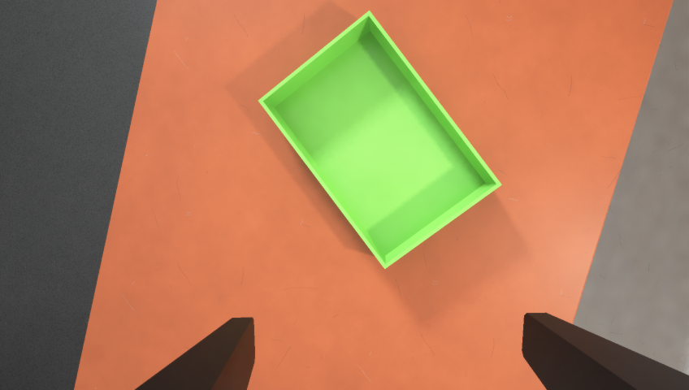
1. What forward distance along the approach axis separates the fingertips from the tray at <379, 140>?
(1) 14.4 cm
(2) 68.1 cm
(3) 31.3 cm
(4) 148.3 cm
3
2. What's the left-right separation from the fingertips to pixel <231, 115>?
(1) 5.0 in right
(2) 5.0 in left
2
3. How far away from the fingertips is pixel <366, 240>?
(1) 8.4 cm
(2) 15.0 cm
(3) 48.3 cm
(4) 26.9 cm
4
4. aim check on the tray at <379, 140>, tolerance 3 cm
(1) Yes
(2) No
2
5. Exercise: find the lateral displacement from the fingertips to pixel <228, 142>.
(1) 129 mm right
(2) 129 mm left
2
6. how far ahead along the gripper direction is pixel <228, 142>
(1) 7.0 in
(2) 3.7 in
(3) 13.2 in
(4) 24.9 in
3
